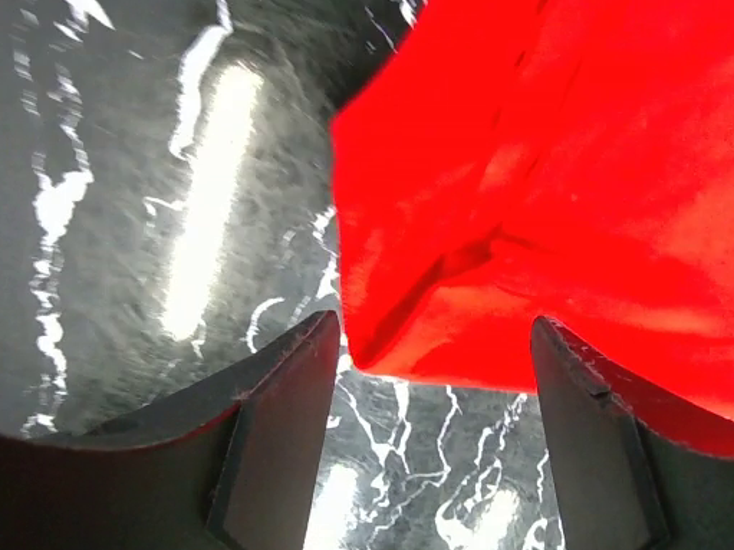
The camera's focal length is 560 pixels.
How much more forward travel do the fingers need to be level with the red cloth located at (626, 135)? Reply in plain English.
About 10 cm along the axis.
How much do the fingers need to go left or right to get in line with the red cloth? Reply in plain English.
Maybe 7 cm right.
